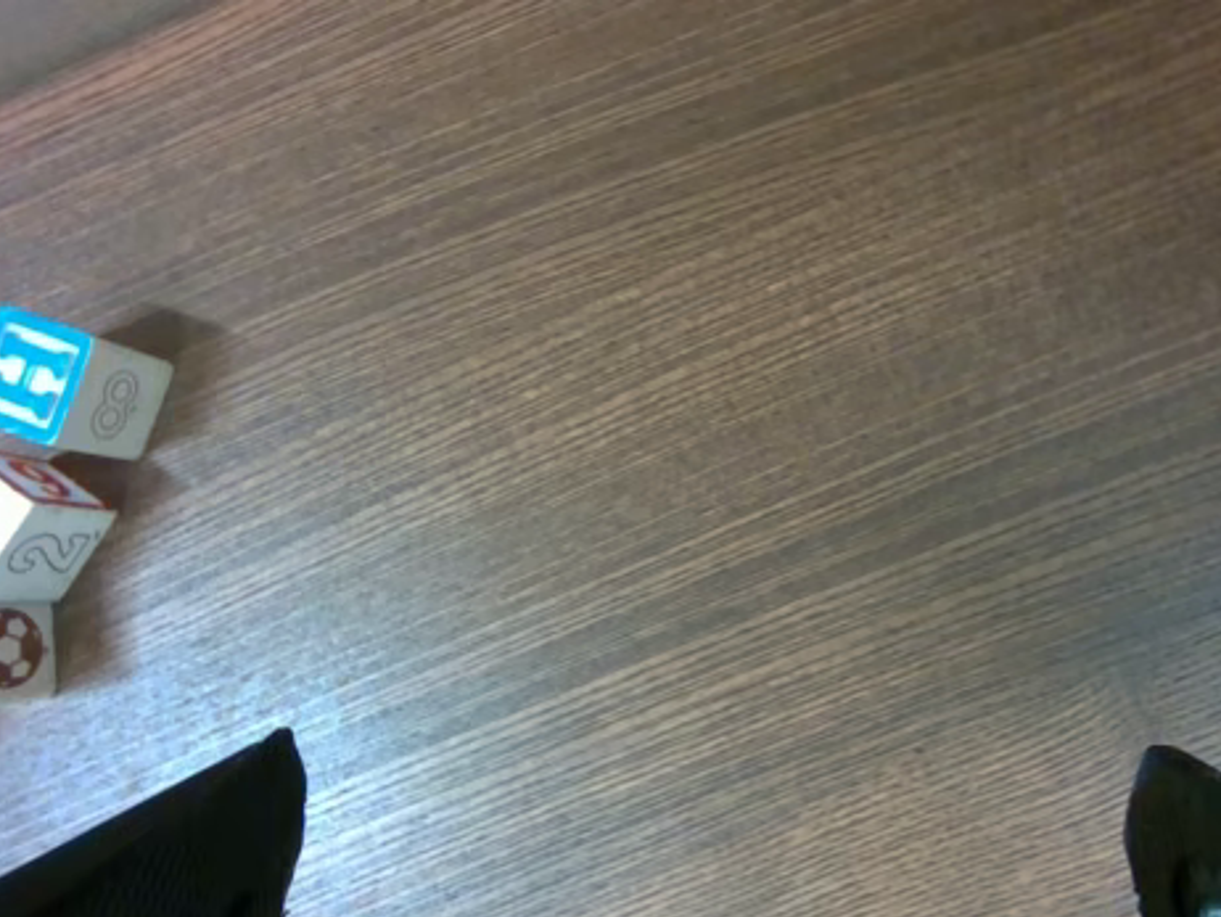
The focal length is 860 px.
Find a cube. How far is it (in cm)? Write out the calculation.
Position in the image: (64, 387)
Edges: (46, 441), (85, 335)
Apparent span = sqrt((85 - 46)^2 + (441 - 335)^2) = 113 px
Real span ≈ 2.9 cm
Distance from the camera = focal length * real span / apparent span = 860 * 2.9 / 113 = 22.1 cm
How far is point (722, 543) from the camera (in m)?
0.23
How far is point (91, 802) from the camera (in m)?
0.23
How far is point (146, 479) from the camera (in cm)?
24.3
